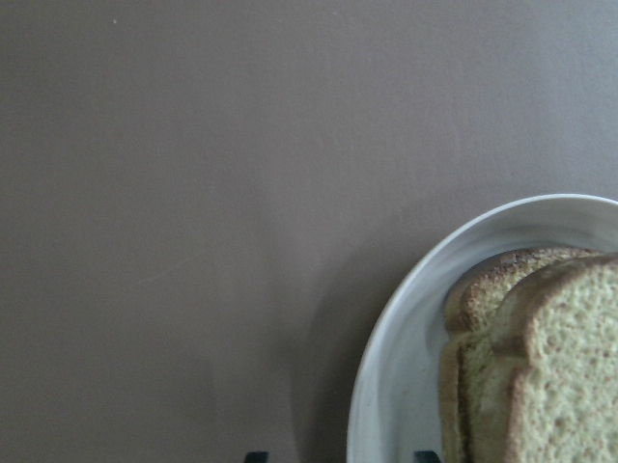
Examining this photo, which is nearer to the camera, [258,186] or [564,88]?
[258,186]

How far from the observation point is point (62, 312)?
0.548 feet

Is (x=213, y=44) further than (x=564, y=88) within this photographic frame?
No

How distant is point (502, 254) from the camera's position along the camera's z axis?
0.194m

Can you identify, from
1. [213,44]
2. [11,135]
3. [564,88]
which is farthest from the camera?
[564,88]

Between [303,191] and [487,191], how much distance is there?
0.289 feet

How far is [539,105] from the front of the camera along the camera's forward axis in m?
0.221

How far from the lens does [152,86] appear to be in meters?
0.181

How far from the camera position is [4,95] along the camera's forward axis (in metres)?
0.169

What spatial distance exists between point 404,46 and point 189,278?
0.142 metres

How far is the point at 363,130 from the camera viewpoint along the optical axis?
20.0 centimetres

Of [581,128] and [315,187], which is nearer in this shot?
[315,187]

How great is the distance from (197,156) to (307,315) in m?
0.079

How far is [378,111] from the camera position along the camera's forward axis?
202 millimetres

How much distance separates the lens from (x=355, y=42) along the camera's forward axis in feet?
0.664

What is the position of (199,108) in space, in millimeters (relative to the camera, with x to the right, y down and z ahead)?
(-45, -52, 184)

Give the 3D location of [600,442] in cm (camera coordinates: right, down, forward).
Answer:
(9.7, 6.9, 14.8)

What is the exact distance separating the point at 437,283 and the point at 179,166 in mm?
117

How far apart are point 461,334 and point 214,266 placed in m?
0.103

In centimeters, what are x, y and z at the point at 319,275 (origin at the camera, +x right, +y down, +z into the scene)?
(0.4, 1.7, 18.9)

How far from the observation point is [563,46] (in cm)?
22.8

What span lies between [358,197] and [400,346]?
0.066 metres

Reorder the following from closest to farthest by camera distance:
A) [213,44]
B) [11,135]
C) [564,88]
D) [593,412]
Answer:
[593,412], [11,135], [213,44], [564,88]
